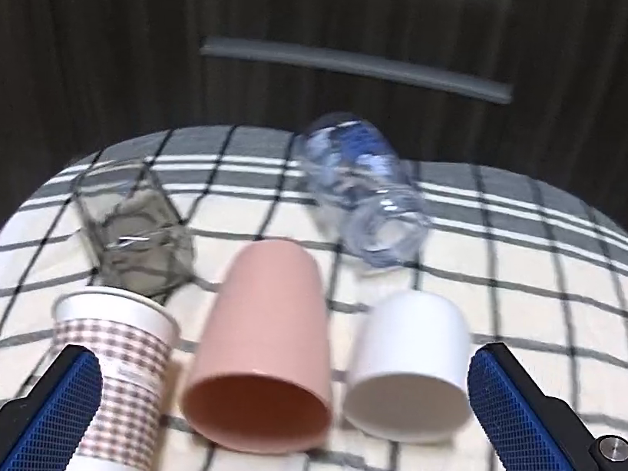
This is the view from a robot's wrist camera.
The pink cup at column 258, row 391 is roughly 6.1cm across.
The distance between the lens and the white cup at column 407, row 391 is 20.7cm.
